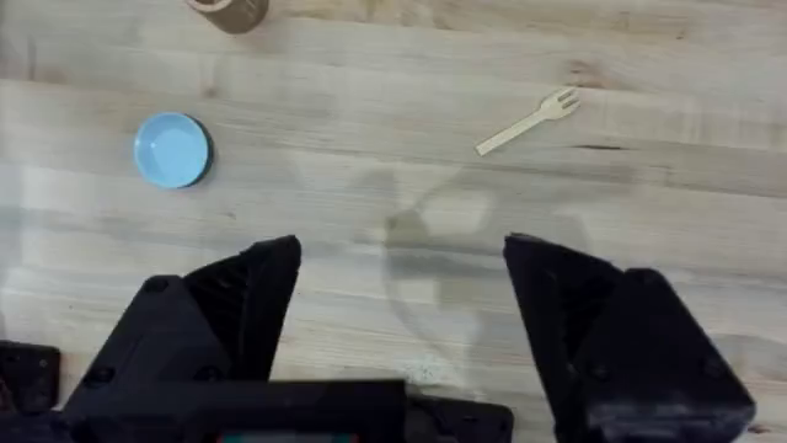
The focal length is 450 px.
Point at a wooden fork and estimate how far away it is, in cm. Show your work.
Location: (561, 103)
Endpoints: (477, 145), (576, 95)
Span in pixels = sqrt((576 - 477)**2 + (145 - 95)**2) = 111 px
Real span ~ 11.0 cm
Distance from the camera = focal length * real span / span in pixels = 450 * 11.0 / 111 = 44.6 cm
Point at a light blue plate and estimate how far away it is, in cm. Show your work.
Location: (170, 143)
Endpoints: (172, 112), (172, 187)
Span in pixels = 187 - 112 = 75 px
Real span ~ 7.8 cm
Distance from the camera = focal length * real span / span in pixels = 450 * 7.8 / 75 = 46.8 cm
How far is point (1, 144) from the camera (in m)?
0.487
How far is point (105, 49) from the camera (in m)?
0.477
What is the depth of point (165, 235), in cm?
48.5
